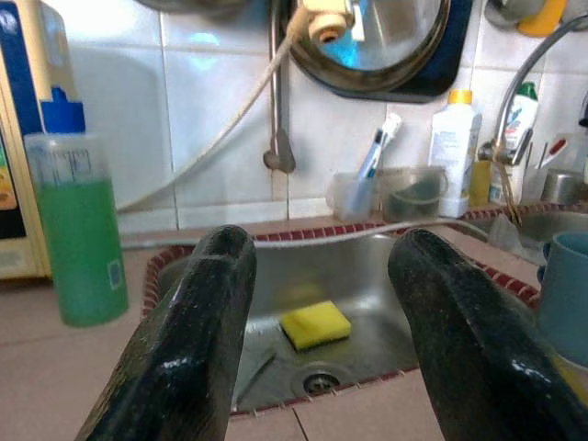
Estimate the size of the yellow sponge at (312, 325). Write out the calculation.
True size ≈ 9.7 cm
Edge pixels: (286, 333), (343, 316)
Size in pixels = √((343 − 286)² + (333 − 316)²) = 59 px
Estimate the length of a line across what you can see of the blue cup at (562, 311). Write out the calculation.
True size ≈ 10.4 cm
Edge pixels: (562, 232), (562, 356)
Size in pixels = 356 − 232 = 124 px
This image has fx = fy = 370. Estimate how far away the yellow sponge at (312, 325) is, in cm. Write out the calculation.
Distance from the camera = focal length × true size ÷ size in pixels = 370 × 9.7 ÷ 59 = 60.8 cm
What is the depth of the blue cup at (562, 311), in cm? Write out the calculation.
Distance from the camera = focal length × true size ÷ size in pixels = 370 × 10.4 ÷ 124 = 31.0 cm
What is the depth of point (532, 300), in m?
0.412
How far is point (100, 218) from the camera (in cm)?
32.5
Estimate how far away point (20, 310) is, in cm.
36.4
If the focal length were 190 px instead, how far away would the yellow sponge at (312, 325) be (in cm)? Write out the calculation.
Distance from the camera = focal length × true size ÷ size in pixels = 190 × 9.7 ÷ 59 = 31.2 cm
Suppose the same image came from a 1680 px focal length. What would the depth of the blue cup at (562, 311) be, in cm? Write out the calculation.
Distance from the camera = focal length × true size ÷ size in pixels = 1680 × 10.4 ÷ 124 = 140.9 cm
